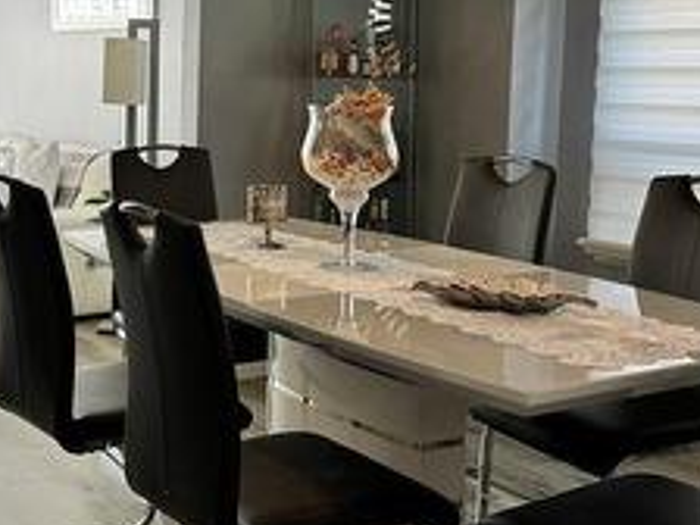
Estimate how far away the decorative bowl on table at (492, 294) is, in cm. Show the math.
Opposite edges: (413, 286), (593, 304)
True size ≈ 39.5 cm
Size in pixels = √((593 − 413)² + (304 − 286)²) = 181 px
Focal length ≈ 1180 px
Depth = focal length × true size ÷ size in pixels = 1180 × 39.5 ÷ 181 = 257.5 cm
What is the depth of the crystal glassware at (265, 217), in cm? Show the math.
Opposite edges: (266, 183), (266, 248)
True size ≈ 18.3 cm
Size in pixels = 248 − 183 = 65 px
Depth = focal length × true size ÷ size in pixels = 1180 × 18.3 ÷ 65 = 332.2 cm
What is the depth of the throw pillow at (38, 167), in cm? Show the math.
Opposite edges: (50, 140), (50, 204)
True size ≈ 33.7 cm
Size in pixels = 204 − 140 = 64 px
Depth = focal length × true size ÷ size in pixels = 1180 × 33.7 ÷ 64 = 621.3 cm
